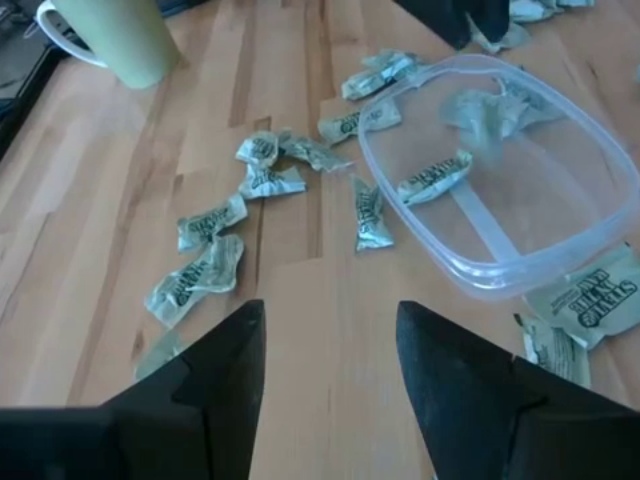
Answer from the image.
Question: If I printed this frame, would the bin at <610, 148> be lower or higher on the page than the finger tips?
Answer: In the frame, the bin at <610, 148> appears higher than the finger tips.

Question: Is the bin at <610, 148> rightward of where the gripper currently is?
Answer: Yes

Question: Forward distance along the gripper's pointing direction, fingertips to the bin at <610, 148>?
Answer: Something like 14.5 cm.

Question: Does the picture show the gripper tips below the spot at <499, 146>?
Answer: Yes.

